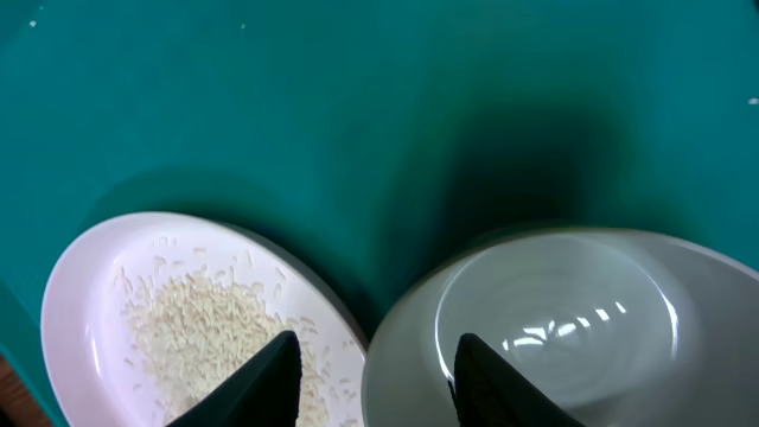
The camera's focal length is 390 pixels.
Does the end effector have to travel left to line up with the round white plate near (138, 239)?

Yes.

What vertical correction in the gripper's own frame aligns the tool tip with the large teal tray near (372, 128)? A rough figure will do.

Move 4 cm up.

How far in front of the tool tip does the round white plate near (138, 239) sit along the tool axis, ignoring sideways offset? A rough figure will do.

Approximately 8 cm.

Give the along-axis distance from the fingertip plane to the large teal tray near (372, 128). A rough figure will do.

It's 7 cm.

